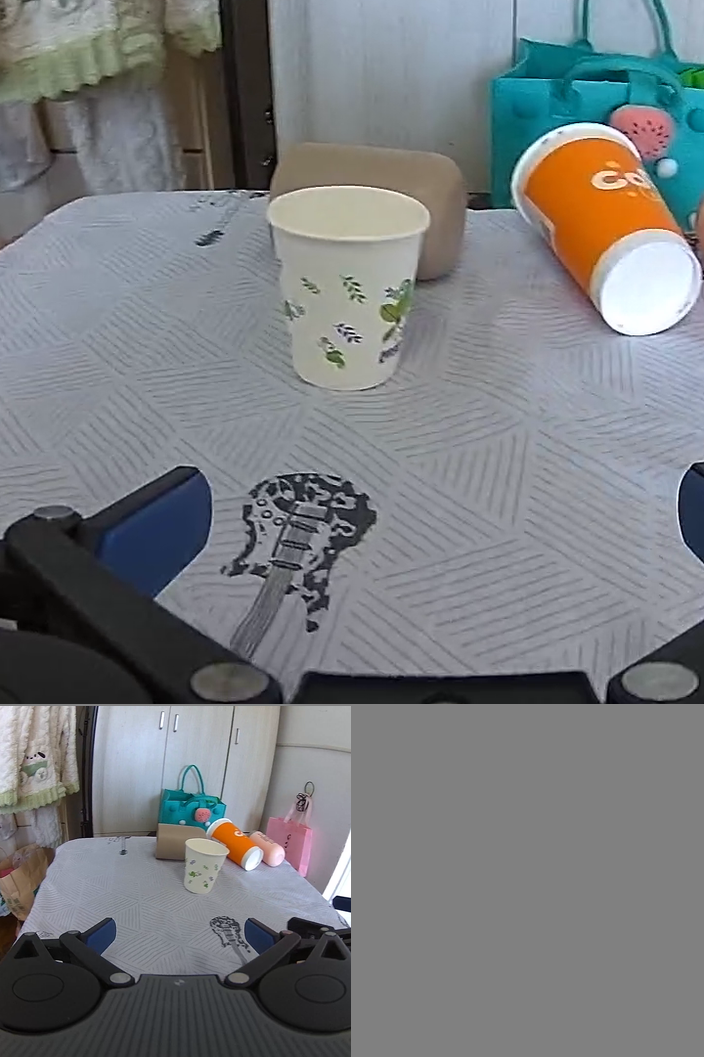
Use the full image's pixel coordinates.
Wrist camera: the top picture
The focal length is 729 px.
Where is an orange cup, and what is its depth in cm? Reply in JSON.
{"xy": [605, 228], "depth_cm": 37.5}
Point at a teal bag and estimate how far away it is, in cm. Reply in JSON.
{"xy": [611, 97], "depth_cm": 79.3}
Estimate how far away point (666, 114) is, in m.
0.782
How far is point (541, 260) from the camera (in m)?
0.455
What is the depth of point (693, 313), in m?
0.402
